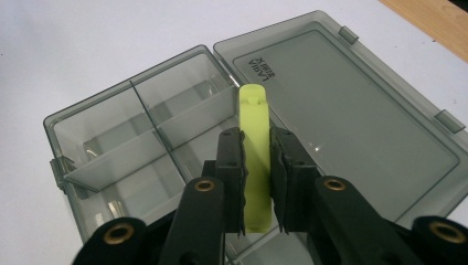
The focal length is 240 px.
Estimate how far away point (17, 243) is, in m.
0.17
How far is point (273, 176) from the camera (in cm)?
8.6
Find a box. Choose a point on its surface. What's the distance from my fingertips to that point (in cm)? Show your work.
Where the fingertips would meet: pixel (252, 146), depth ≈ 11.2 cm
Box: pixel (155, 129), depth ≈ 16.1 cm
Ahead = object depth - fingertip depth = 16.1 - 11.2 = 4.9 cm
Right of the fingertips ≈ -6.2 cm
Down from the fingertips ≈ -0.8 cm
Total distance = √(ahead² + right² + down²) = √(4.9² + (-6.2)² + (-0.8)²) = 7.9 cm
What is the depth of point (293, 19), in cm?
24.1
